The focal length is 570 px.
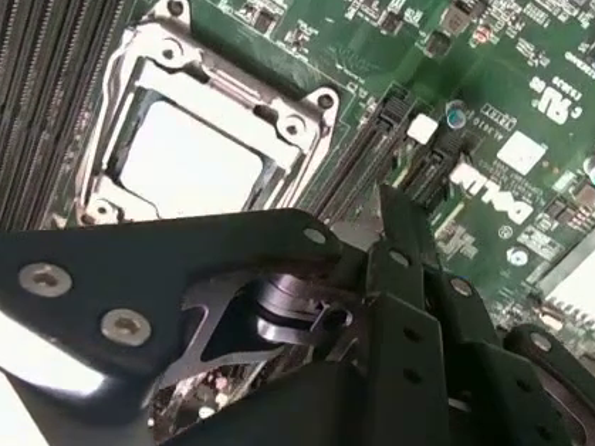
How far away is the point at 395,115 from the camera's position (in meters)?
0.189

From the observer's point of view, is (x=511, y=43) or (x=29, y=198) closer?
(x=511, y=43)

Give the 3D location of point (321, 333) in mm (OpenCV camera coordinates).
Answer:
(5, 23, 115)

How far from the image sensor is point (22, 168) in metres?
0.226

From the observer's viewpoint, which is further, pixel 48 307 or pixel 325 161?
pixel 325 161

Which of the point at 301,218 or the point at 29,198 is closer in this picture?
the point at 301,218

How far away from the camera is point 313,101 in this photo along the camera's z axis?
0.193m

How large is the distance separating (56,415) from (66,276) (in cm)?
1.9

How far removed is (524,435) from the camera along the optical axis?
0.079m

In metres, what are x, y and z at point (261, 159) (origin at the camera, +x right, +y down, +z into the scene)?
(-0.012, -0.022, 0.203)

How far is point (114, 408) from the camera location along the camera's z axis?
0.242 feet

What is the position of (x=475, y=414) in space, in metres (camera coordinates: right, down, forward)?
(0.030, 0.032, 0.091)

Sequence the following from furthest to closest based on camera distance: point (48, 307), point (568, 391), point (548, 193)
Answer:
point (548, 193), point (568, 391), point (48, 307)

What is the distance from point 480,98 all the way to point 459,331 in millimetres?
102

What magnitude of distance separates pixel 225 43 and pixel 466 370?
136 mm

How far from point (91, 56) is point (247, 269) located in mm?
129

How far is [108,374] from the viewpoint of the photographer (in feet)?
0.233

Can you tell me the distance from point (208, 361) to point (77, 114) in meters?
0.140

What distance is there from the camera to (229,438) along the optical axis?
70mm

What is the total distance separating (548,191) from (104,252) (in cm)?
16.1

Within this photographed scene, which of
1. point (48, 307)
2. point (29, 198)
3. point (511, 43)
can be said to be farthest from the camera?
point (29, 198)

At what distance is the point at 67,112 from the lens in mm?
212

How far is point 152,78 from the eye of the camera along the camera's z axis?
194 mm
